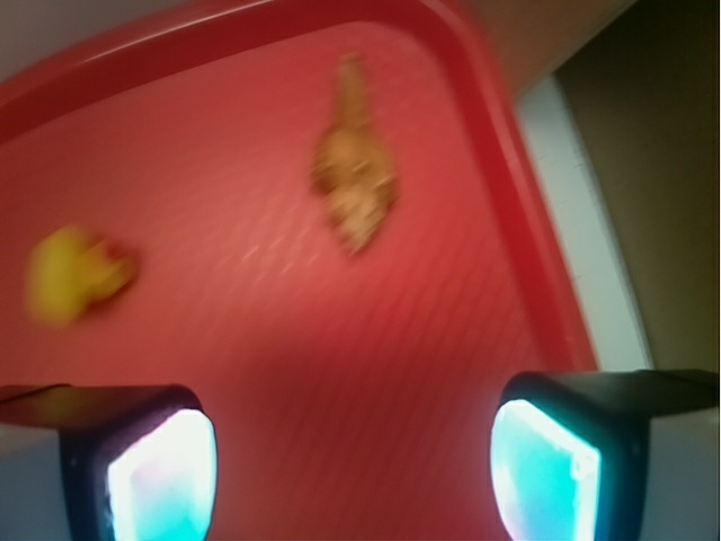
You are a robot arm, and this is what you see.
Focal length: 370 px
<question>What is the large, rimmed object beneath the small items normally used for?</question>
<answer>It is normally used for holding or carrying items.</answer>
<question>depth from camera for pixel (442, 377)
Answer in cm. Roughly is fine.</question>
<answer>16 centimetres</answer>
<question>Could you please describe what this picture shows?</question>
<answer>A red tray with a raised rim holds a yellow object and a brownish-orange, tapering object, with two dark gripper fingers bearing glowing cyan-white surfaces at the bottom of the view.</answer>
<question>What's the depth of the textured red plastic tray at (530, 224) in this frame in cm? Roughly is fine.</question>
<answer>16 centimetres</answer>
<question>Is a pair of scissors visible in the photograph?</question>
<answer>No, it is not.</answer>
